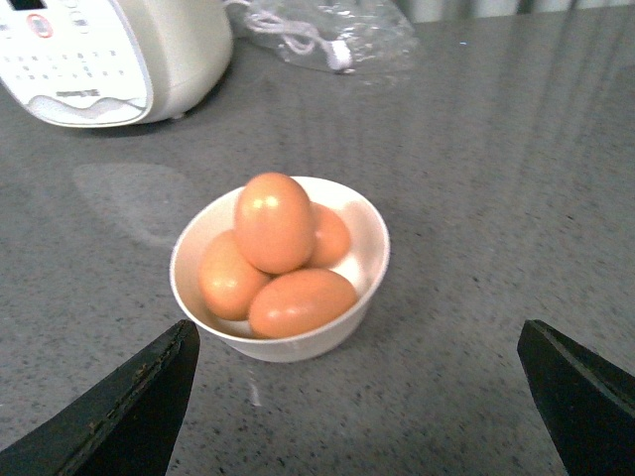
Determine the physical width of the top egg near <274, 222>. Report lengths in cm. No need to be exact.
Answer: 4 cm
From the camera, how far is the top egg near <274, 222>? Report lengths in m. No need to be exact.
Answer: 0.19 m
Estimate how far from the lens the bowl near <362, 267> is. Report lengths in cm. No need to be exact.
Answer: 24 cm
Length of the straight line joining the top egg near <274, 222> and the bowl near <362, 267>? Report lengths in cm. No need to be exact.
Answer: 7 cm
